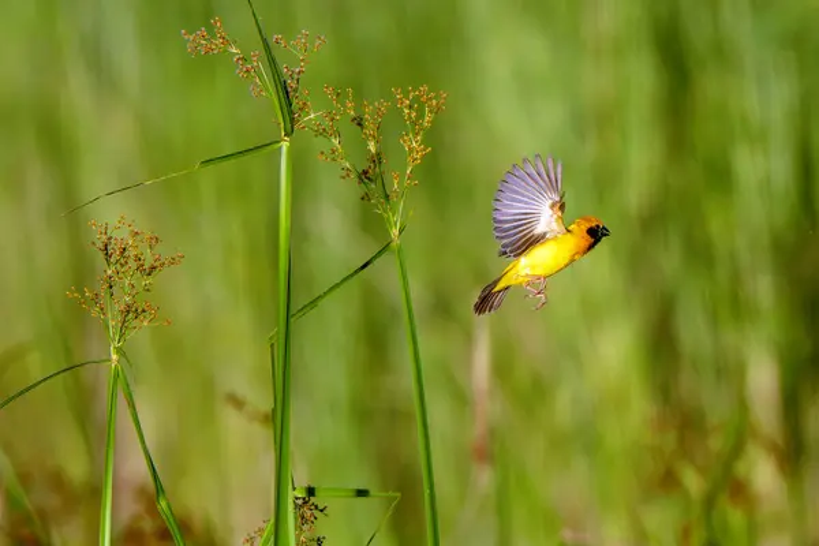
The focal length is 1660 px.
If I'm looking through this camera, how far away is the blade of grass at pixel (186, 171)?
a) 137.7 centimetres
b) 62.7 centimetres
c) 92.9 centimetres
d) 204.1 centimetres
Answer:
a) 137.7 centimetres
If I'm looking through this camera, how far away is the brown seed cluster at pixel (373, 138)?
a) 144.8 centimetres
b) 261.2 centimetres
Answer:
a) 144.8 centimetres
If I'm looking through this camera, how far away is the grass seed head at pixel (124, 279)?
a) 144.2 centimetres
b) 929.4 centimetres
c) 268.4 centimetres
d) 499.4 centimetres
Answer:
a) 144.2 centimetres
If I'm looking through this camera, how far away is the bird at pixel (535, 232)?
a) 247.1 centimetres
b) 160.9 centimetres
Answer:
b) 160.9 centimetres
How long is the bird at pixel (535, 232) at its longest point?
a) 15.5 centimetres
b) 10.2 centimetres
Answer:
a) 15.5 centimetres
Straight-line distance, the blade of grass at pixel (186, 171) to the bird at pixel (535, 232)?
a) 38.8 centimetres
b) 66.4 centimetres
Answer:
a) 38.8 centimetres
